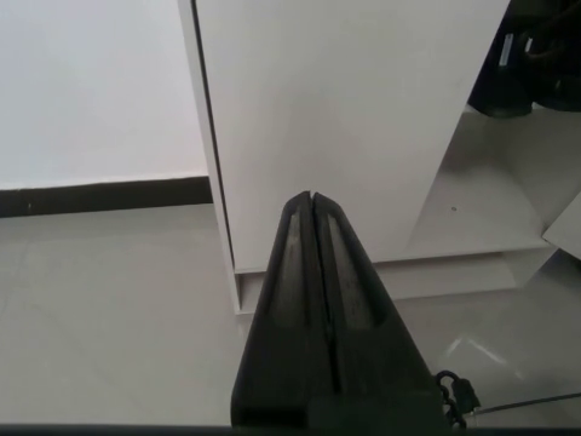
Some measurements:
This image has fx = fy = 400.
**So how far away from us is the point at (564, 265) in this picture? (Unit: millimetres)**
631 millimeters

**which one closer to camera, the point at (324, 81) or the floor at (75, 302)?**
The point at (324, 81)

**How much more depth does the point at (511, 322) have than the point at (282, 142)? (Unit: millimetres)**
246 millimeters

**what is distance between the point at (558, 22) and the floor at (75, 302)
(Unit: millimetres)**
650 millimeters

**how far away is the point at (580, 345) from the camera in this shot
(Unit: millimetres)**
556 millimeters

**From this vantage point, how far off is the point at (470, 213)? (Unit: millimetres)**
531 millimeters

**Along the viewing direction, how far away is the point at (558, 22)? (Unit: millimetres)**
335 millimeters

